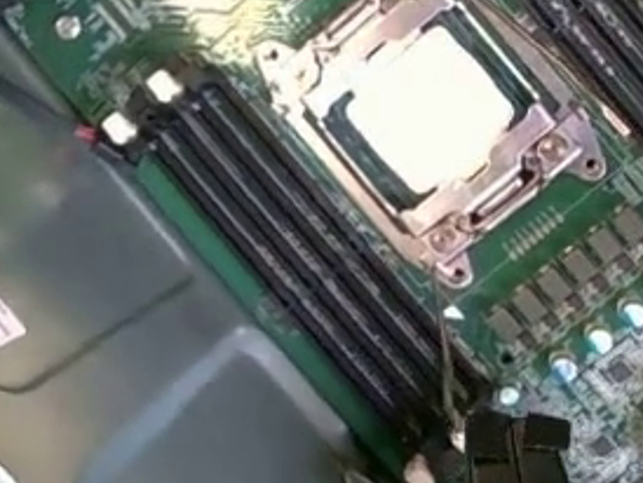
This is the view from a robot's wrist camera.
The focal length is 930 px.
Q1. Is the camera closer to the spot at pixel (57, 425) than to the spot at pixel (444, 397)?
A) No B) Yes
A1. B

Q2. Can you estimate how far the spot at pixel (57, 425) is from the cpu at (425, 104)?
A) 142 millimeters B) 88 millimeters
A2. A

Q3. What is the depth value of the cpu at (425, 104)?
A) 286 millimeters B) 146 millimeters
A3. A

Q4. Please report the distance between the lens and the spot at pixel (235, 139).
A) 67 millimeters B) 307 millimeters C) 143 millimeters D) 31 millimeters
A4. B

Q5. Estimate depth: the spot at pixel (496, 31).
A) 283 millimeters B) 141 millimeters
A5. A

Q6. Estimate, in the real 3D scene, the distance from the spot at pixel (172, 123) to the spot at pixel (235, 139).
A) 96 millimeters B) 45 millimeters C) 21 millimeters
A6. C

Q7. i need the depth for the spot at pixel (172, 123)
A) 306 millimeters B) 214 millimeters C) 150 millimeters
A7. A

